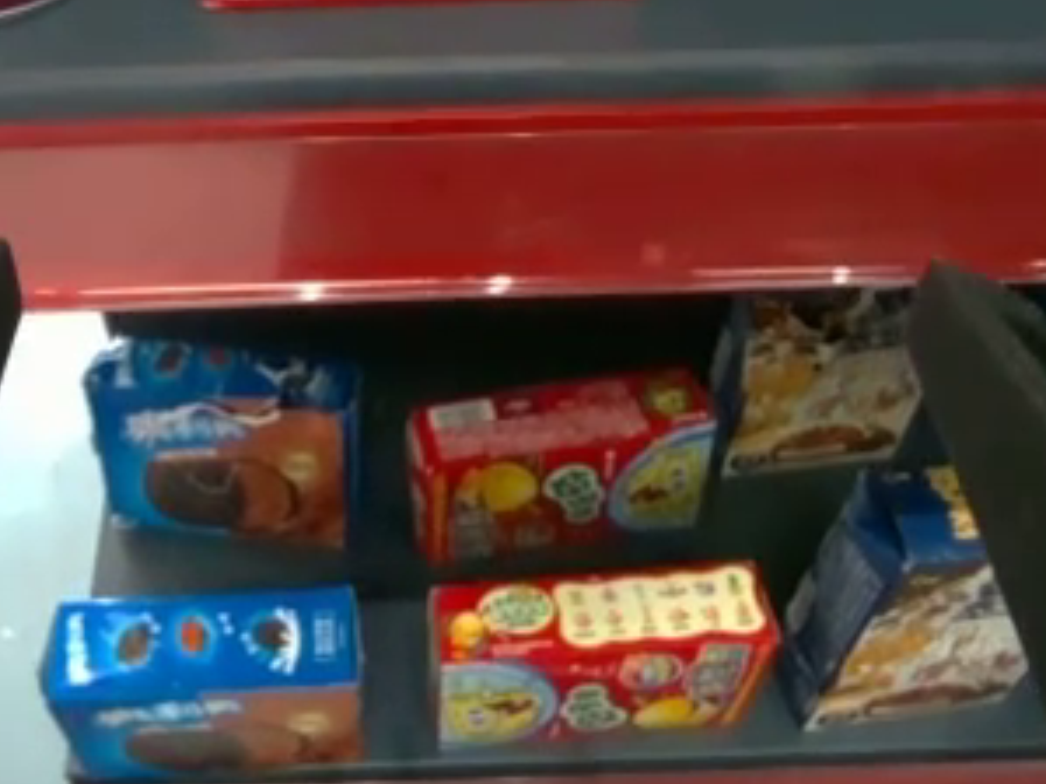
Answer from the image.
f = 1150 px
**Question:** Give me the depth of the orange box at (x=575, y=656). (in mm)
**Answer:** 495 mm

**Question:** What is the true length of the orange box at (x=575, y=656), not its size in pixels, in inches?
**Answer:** 5.9 in

